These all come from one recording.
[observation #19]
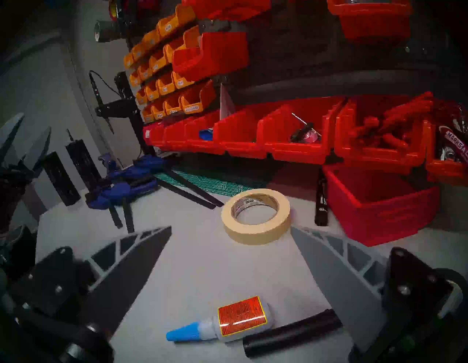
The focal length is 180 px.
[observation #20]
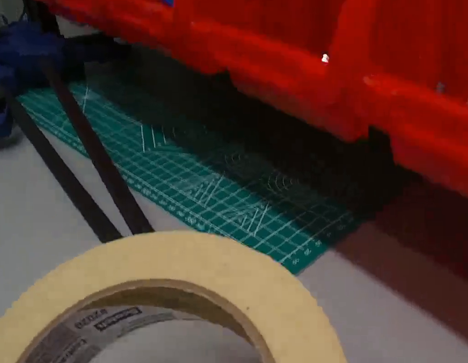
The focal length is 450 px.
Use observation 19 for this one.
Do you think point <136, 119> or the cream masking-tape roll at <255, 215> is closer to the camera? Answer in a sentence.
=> The cream masking-tape roll at <255, 215> is closest.
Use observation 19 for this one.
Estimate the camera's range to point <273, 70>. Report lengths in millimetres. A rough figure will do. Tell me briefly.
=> Maybe 386mm.
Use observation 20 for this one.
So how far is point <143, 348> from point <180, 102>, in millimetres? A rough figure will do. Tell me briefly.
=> Around 280mm, point to point.
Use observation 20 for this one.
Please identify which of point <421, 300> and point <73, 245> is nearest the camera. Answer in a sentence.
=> It looks like point <421, 300> is nearer.
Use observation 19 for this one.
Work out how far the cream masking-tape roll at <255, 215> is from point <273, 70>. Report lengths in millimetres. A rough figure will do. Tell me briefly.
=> Around 328mm.
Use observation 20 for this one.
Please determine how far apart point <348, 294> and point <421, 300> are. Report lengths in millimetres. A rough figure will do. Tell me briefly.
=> 38mm
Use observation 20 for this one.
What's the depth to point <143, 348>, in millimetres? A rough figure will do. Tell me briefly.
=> Close to 207mm.
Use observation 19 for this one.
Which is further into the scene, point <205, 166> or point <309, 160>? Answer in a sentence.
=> Point <205, 166> is more distant.
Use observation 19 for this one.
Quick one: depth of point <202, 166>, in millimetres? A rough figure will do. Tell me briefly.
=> 581mm, roughly.
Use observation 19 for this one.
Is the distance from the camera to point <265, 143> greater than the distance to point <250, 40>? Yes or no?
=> No
